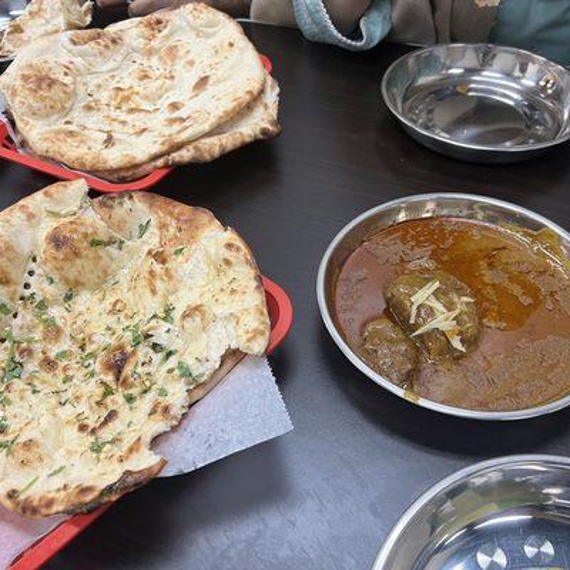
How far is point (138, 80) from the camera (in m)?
0.618
